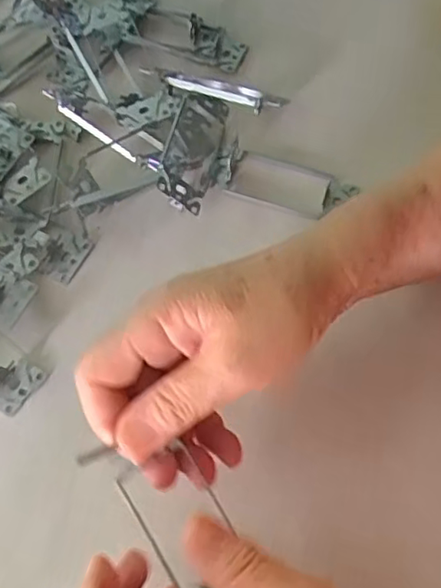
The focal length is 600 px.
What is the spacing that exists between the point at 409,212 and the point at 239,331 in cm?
11.2

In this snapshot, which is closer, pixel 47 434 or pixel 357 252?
pixel 357 252

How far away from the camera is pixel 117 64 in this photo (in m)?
0.469

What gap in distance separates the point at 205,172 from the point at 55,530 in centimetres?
24.8

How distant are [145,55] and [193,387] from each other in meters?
0.292

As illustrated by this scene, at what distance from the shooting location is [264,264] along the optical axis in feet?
0.912

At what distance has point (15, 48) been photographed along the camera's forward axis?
18.60 inches

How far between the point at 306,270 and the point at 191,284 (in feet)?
0.177

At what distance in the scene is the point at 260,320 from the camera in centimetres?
26.1

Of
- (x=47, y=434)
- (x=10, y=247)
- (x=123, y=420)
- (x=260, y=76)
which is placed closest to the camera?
(x=123, y=420)

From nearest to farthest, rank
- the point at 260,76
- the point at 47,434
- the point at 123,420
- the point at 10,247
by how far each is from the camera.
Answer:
the point at 123,420 < the point at 47,434 < the point at 10,247 < the point at 260,76

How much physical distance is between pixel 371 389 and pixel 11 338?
221mm

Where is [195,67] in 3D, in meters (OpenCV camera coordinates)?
(-0.017, -0.168, 0.456)

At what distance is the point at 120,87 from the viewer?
477mm

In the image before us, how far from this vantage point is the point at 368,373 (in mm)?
346

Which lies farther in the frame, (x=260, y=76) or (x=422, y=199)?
(x=260, y=76)

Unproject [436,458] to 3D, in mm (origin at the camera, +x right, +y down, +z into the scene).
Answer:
(125, 96, 333)

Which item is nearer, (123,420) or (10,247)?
(123,420)

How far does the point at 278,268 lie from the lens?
0.276 metres

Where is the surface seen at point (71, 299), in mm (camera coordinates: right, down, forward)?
(-94, 4, 400)

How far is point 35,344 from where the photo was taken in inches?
15.15

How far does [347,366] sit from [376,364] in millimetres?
17

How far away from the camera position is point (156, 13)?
0.476 meters
